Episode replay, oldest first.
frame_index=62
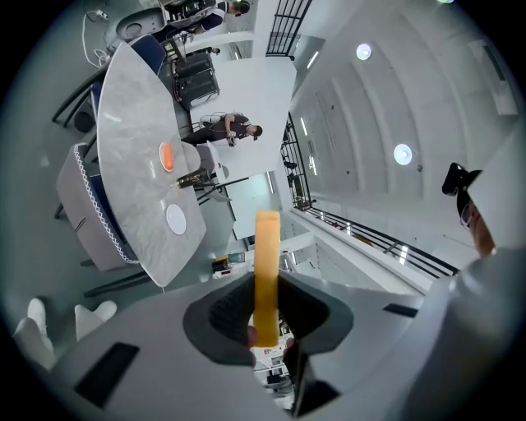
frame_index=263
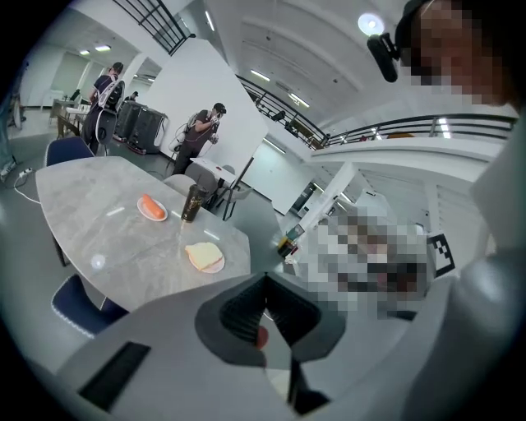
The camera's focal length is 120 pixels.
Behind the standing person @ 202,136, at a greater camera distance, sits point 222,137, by 93 centimeters.
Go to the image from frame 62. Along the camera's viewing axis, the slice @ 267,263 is 10 centimeters out.
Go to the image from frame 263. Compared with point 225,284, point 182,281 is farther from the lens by 25 centimeters.
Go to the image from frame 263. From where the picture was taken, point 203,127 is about 157 centimeters away.
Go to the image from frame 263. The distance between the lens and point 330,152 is 295 centimeters.
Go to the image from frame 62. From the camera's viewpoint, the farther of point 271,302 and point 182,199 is point 182,199.
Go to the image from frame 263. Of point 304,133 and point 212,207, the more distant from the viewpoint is point 304,133.
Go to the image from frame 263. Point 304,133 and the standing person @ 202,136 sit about 379 centimeters from each other.
